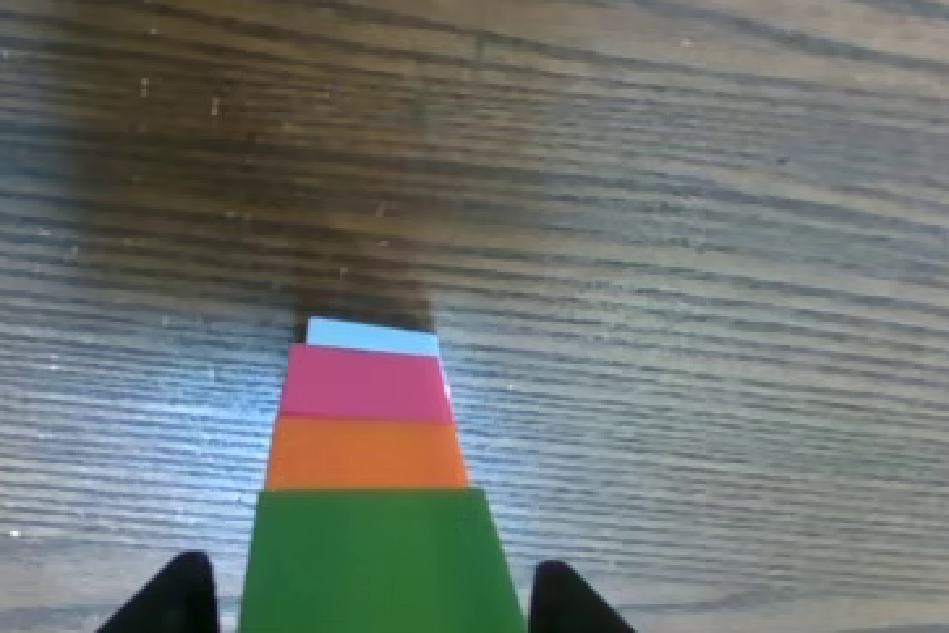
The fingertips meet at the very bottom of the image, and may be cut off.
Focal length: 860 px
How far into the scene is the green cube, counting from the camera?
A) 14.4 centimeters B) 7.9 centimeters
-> B
